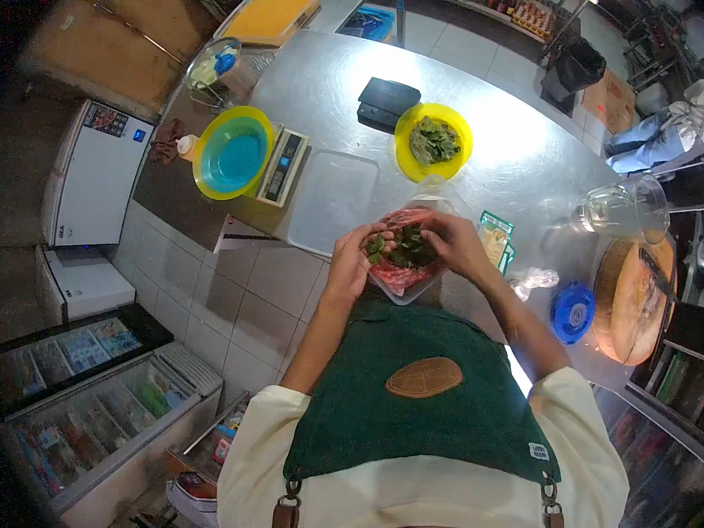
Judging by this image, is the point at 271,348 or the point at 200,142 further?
the point at 271,348

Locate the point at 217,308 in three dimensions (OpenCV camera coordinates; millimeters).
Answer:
(-922, 299, 1657)

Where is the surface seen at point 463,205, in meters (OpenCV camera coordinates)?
(0.242, -0.130, 0.547)

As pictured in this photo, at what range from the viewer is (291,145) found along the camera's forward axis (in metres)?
0.562

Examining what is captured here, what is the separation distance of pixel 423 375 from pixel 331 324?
19.2cm

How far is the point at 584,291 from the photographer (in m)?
0.499

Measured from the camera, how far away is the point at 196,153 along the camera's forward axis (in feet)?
1.768

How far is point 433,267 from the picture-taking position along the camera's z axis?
536 millimetres

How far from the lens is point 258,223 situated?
745mm

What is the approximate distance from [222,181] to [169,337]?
1810 millimetres

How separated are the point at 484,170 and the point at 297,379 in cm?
57.9

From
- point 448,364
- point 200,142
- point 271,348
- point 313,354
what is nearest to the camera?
point 448,364

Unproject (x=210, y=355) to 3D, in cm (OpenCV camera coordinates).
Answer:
(-104.3, 65.4, 168.7)

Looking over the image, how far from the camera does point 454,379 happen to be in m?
0.252

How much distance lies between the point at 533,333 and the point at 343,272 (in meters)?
0.324

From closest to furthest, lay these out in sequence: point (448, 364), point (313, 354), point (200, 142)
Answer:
point (448, 364) < point (313, 354) < point (200, 142)

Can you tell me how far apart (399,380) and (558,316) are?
1.658ft

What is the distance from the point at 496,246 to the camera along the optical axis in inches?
21.08

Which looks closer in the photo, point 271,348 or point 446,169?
point 446,169

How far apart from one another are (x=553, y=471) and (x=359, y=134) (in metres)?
0.692

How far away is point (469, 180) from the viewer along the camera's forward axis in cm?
54.0

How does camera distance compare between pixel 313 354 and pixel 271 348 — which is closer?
pixel 313 354

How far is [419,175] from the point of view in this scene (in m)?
0.557
